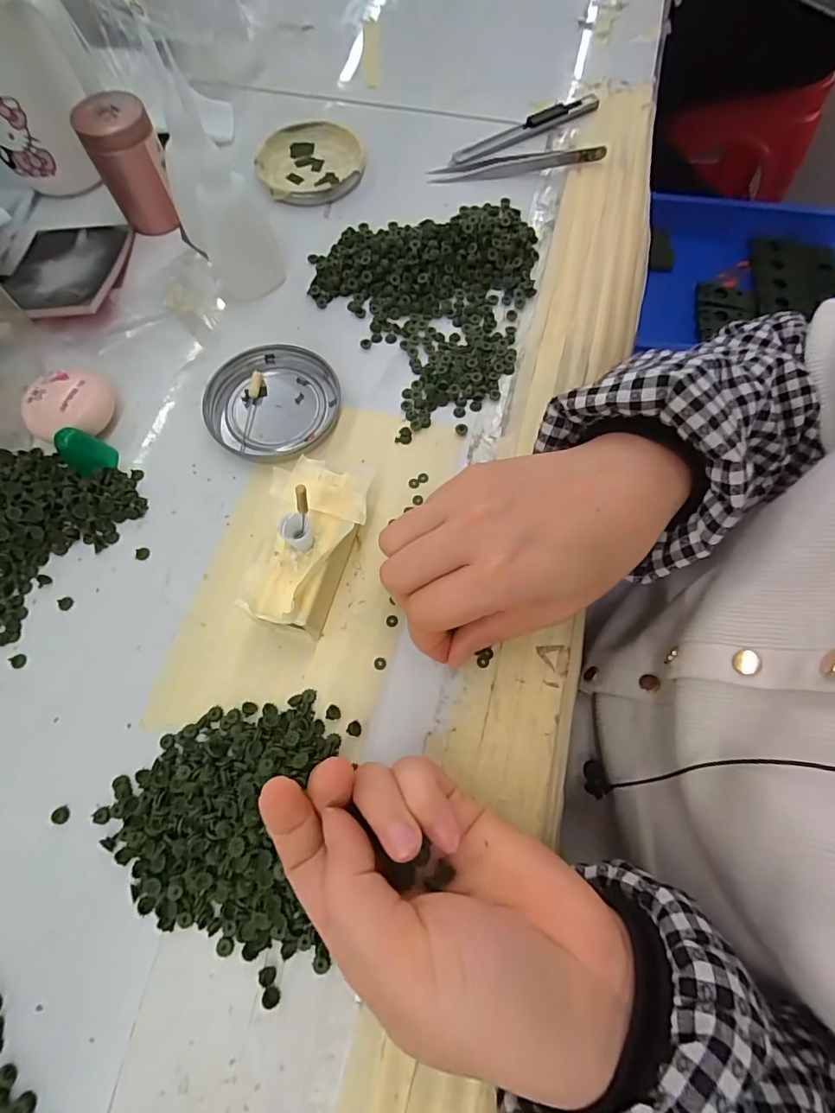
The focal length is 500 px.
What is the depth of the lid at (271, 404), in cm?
29.9
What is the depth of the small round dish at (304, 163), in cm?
37.4
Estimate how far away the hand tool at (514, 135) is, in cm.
38.2
